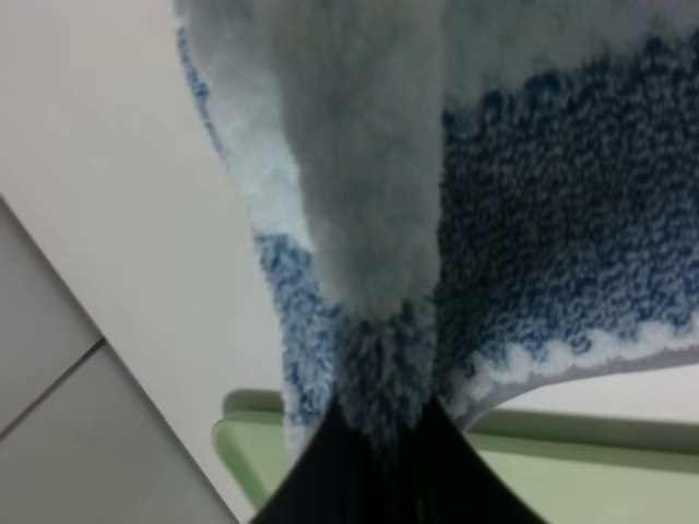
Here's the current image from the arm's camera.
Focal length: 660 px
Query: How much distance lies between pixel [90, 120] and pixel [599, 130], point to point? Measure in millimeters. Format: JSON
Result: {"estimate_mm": 193}
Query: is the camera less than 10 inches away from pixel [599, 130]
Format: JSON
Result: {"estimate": true}
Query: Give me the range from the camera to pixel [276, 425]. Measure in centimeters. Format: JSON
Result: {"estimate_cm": 33.6}
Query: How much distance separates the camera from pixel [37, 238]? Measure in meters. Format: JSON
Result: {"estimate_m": 0.341}
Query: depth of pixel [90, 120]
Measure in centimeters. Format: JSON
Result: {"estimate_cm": 26.0}
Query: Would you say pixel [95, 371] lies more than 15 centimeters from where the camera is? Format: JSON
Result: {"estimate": true}
